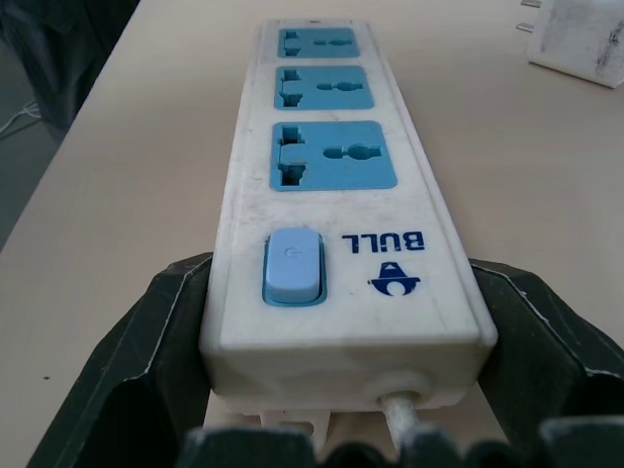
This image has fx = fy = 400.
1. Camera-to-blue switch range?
3.0 in
